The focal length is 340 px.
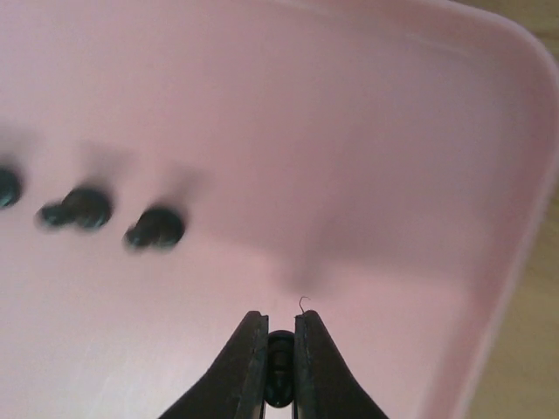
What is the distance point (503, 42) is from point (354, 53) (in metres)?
0.045

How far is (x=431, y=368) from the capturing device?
12.3 centimetres

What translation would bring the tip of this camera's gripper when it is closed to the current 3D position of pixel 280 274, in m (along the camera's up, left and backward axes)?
(0.011, 0.001, -0.025)

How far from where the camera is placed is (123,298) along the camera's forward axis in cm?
12.4

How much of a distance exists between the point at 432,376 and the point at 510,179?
0.245 feet

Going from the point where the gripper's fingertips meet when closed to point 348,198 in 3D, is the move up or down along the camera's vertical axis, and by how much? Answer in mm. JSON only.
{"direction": "up", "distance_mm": 37}

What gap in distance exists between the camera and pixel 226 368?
0.204ft

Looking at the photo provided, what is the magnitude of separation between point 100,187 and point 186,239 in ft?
0.117

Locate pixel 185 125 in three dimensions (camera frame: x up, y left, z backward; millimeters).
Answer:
(28, 32, -116)

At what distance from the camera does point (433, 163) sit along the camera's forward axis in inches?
4.50

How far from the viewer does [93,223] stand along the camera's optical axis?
4.47 inches

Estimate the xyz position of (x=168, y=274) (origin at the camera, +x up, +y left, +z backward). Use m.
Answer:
(-0.024, 0.040, -0.123)

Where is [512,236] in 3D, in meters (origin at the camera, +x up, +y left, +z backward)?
(-0.009, -0.075, -0.109)

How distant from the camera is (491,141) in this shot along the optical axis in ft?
0.370

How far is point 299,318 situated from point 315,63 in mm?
80

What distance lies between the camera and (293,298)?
4.79 inches

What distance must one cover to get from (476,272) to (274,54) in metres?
0.101

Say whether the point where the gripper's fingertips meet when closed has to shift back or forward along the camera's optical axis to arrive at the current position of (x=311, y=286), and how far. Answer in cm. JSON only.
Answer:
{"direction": "forward", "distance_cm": 2.5}

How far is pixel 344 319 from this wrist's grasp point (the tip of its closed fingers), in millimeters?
35

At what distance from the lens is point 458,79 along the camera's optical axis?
111 millimetres

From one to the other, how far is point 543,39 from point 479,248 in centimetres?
7.1

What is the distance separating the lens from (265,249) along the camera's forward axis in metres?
0.120
